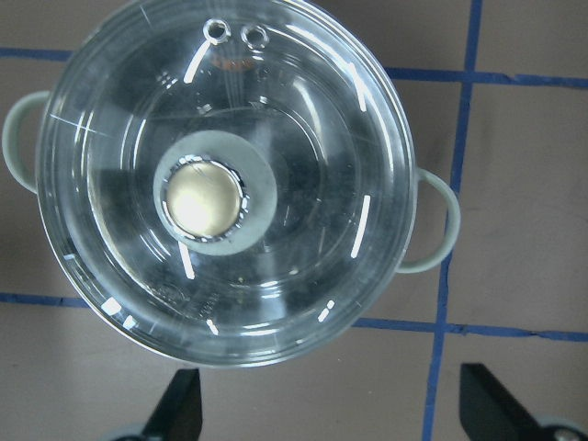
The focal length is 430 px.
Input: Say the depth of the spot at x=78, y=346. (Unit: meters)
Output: 0.443m.
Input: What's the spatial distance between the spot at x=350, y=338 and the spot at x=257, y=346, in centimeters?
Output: 16.0cm.
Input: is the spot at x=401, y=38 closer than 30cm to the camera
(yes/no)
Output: No.
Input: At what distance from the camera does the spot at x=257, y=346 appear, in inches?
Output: 11.7in.
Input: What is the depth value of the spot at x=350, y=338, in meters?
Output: 0.430m.
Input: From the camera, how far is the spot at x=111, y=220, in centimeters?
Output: 30.2cm.
